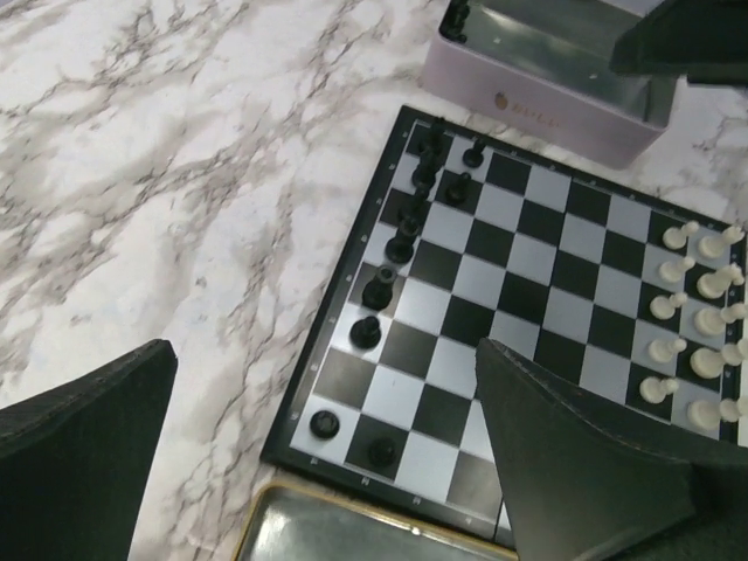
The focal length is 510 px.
1. Distance from the jaw tips to the board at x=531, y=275 along the approach axis?
Roughly 150 mm ahead of the tips.
2. Robot, is the silver tray at x=307, y=526 under 100 mm from your finger tips? Yes or no?
No
3. Need to know: does aligning with the board require a leftward move of the jaws? Yes or no?
No
4. What's the lateral misalignment of the pale silvery-white chessmen at x=713, y=244 relative to the jaws?
Estimate: 277 mm to the right.
5. how far do I still have to push forward to be even with the pale silvery-white chessmen at x=713, y=244
Still 177 mm.
